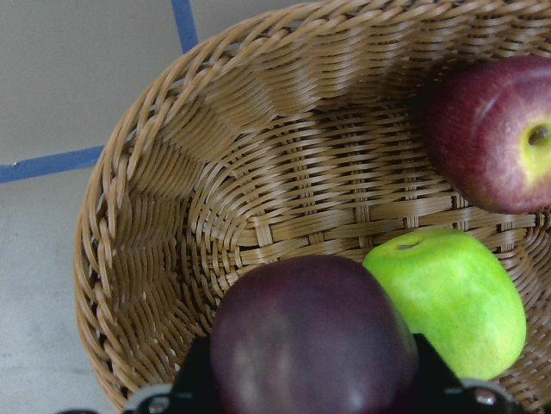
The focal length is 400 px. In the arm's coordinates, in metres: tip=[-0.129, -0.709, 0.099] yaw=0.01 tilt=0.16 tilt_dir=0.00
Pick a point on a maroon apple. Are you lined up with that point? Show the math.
Maroon apple: pixel (311, 336)
Spot straight below the gripper: (274, 289)
Offset right in the image ≈ -0.007 m, after correcting for the viewing angle (in raw pixels, the point is right of the landing spot)
Offset up in the image ≈ 0.022 m, after correcting for the viewing angle (in raw pixels, the point is below the landing spot)
Image right, in the arm's axes = (cos(yaw), sin(yaw)) = (cos(0.01), sin(0.01)) = (1.000, 0.010)
Image up, in the arm's axes = (-sin(yaw), cos(yaw)) = (-0.010, 1.000)
Move = offset right × image right + offset up × image up = -0.007 × (1.000, 0.010) + 0.022 × (-0.010, 1.000) = (-0.007, 0.022) m
Goal = tip + move = (-0.129, -0.709) + (-0.007, 0.022) = (-0.136, -0.687) m
Length of the move = √((-0.007)² + 0.022²) = 0.023 m
Lined up (within 0.02 m)? 0.023 ≥ 0.02, so no
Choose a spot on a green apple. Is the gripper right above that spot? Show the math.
Green apple: pixel (457, 302)
Spot straight below the gripper: (274, 289)
Offset right in the image ≈ 0.076 m
Offset up in the image ≈ 0.010 m, after correcting for the viewing angle (in raw pixels, the point is below the landing spot)
Image right, in the arm's axes = (cos(yaw), sin(yaw)) = (cos(0.01), sin(0.01)) = (1.000, 0.010)
Image up, in the arm's axes = (-sin(yaw), cos(yaw)) = (-0.010, 1.000)
Move = offset right × image right + offset up × image up = 0.076 × (1.000, 0.010) + 0.010 × (-0.010, 1.000) = (0.076, 0.011) m
Goal = tip + move = (-0.129, -0.709) + (0.076, 0.011) = (-0.053, -0.698) m
Length of the move = √(0.076² + 0.011²) = 0.077 m
Lined up (within 0.02 m)? 0.077 ≥ 0.02, so no
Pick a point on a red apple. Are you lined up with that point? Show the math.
Red apple: pixel (491, 138)
Spot straight below the gripper: (274, 289)
Offset right in the image ≈ 0.096 m
Offset up in the image ≈ 0.087 m
Image right, in the arm's axes = (cos(yaw), sin(yaw)) = (cos(0.01), sin(0.01)) = (1.000, 0.010)
Image up, in the arm's axes = (-sin(yaw), cos(yaw)) = (-0.010, 1.000)
Move = offset right × image right + offset up × image up = 0.096 × (1.000, 0.010) + 0.087 × (-0.010, 1.000) = (0.095, 0.088) m
Goal = tip + move = (-0.129, -0.709) + (0.095, 0.088) = (-0.034, -0.621) m
Length of the move = √(0.095² + 0.088²) = 0.129 m
Lined up (within 0.02 m)? 0.129 ≥ 0.02, so no
